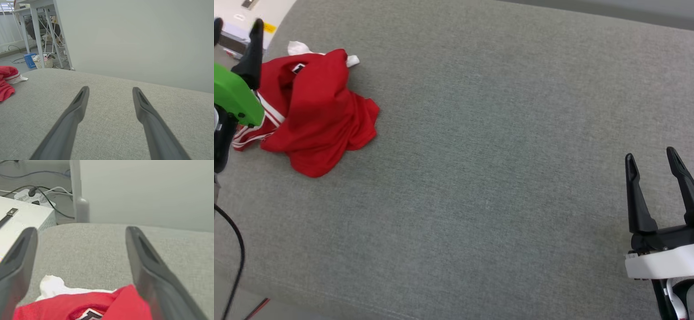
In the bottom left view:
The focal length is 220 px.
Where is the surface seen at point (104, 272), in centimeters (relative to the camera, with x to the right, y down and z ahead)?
(-0.5, 5.0, 35.1)

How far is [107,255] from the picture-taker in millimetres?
377

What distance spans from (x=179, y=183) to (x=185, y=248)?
0.26 m

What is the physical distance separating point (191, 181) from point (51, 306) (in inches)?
19.41

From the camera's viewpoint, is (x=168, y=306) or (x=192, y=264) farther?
(x=192, y=264)

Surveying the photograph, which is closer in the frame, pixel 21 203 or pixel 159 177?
pixel 159 177

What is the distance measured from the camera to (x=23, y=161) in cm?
139.0

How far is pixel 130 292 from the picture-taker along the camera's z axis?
235 mm

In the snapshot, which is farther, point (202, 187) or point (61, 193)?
point (61, 193)

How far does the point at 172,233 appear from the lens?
431 millimetres

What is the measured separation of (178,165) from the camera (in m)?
0.56

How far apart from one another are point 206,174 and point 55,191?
770 millimetres

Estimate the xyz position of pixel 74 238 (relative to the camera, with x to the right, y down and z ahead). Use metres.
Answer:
(-0.061, -0.003, 0.413)

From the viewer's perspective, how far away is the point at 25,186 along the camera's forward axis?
108.5 cm

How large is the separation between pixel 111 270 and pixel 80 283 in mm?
52

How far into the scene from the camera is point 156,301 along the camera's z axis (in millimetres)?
78

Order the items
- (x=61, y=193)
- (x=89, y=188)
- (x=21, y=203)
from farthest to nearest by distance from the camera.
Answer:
1. (x=61, y=193)
2. (x=21, y=203)
3. (x=89, y=188)

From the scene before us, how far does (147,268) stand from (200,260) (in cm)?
31.7

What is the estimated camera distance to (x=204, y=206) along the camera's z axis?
2.057 feet

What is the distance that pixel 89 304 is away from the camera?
223mm

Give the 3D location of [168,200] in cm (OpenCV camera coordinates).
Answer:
(16.8, -11.0, 63.4)

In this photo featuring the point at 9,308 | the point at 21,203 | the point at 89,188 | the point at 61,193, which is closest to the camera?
the point at 9,308

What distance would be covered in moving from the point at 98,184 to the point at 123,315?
0.49 metres
